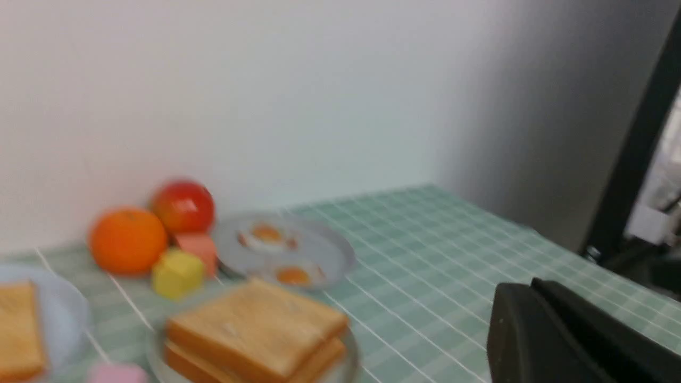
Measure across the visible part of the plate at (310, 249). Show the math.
Real size ~ 18.4 cm
Edge pixels: (211, 234), (355, 263)
Apparent size = sqrt((355 - 211)**2 + (263 - 234)**2) = 147 px
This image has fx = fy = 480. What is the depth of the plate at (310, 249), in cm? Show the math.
Depth = focal length * real size / apparent size = 480 * 18.4 / 147 = 60.1 cm
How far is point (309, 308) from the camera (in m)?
0.447
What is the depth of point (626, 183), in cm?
80.5
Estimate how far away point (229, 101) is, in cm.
62.1
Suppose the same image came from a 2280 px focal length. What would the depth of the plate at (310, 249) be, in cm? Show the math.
Depth = focal length * real size / apparent size = 2280 * 18.4 / 147 = 285.4 cm
